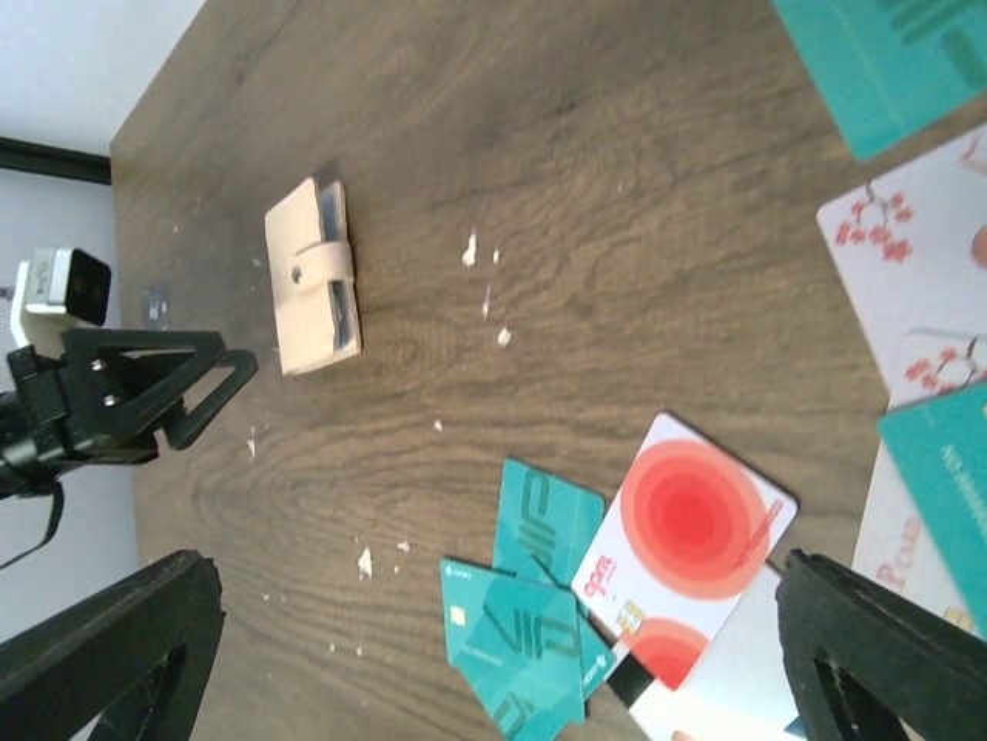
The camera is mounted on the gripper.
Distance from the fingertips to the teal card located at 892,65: 6.8 inches.
